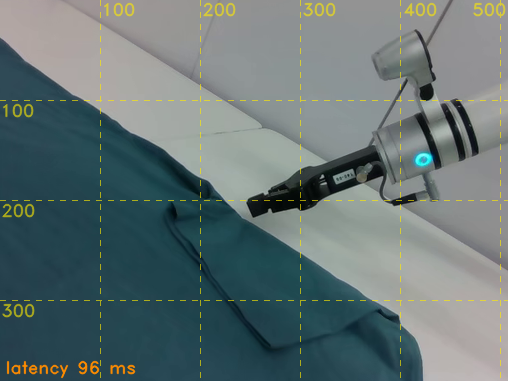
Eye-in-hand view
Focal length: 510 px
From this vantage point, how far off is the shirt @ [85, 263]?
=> Roughly 38.7 centimeters.
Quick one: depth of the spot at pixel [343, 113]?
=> Roughly 90.1 centimeters.
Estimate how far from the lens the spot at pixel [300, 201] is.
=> Roughly 52.3 centimeters.
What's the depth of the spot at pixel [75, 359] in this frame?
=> Roughly 30.8 centimeters.
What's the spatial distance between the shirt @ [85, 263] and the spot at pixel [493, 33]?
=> Roughly 68.2 centimeters.
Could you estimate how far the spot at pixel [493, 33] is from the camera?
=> Roughly 77.0 centimeters.
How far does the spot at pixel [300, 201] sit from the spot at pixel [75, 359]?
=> Roughly 28.1 centimeters.
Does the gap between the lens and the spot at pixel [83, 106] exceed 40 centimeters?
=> Yes.
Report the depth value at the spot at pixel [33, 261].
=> Roughly 36.6 centimeters.
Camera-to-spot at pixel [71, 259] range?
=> Roughly 38.6 centimeters.
